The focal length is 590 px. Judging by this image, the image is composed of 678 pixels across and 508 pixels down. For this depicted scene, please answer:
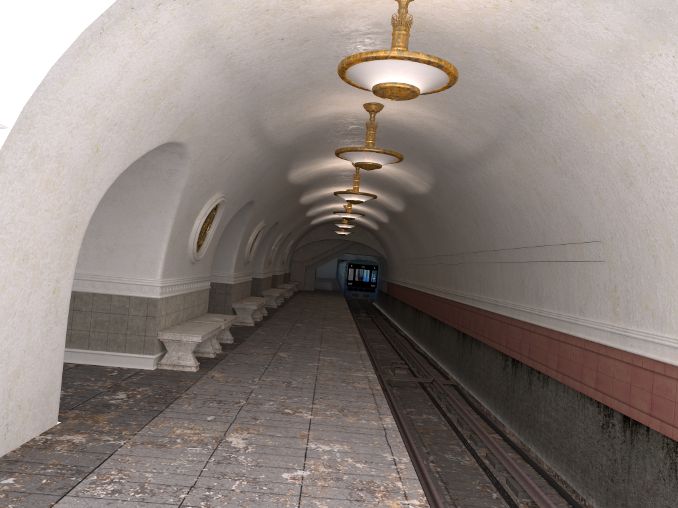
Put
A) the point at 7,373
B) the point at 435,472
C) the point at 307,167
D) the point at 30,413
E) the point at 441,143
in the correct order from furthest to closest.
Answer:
the point at 307,167 > the point at 441,143 > the point at 435,472 > the point at 30,413 > the point at 7,373

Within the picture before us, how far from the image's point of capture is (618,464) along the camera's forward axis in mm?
6550

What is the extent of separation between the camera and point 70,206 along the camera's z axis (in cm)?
489

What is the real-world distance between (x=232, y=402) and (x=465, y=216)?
24.2 ft

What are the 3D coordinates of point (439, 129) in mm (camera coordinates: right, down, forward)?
(1542, -1897, 8970)

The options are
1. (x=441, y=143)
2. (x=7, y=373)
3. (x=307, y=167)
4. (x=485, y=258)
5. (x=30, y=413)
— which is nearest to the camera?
(x=7, y=373)

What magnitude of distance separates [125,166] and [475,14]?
3.51 metres

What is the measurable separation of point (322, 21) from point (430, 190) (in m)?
8.07

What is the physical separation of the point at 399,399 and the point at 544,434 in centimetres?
436

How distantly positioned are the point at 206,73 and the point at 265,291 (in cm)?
1543

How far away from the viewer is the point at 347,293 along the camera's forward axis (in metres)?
37.1

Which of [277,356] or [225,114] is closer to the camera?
[225,114]

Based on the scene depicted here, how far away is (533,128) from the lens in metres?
6.83

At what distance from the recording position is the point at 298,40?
5832 millimetres

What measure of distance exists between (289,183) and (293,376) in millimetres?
6613

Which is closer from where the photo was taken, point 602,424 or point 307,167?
point 602,424

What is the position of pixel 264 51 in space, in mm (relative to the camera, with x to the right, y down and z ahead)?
(-737, -2001, 5809)

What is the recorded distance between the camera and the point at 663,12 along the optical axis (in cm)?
394

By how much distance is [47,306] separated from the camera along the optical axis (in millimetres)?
4855

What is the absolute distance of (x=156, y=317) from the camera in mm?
8001

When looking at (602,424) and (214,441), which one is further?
(602,424)

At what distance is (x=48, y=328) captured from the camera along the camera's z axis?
4919 mm

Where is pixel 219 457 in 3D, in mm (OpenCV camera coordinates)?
(-966, 1645, 4744)
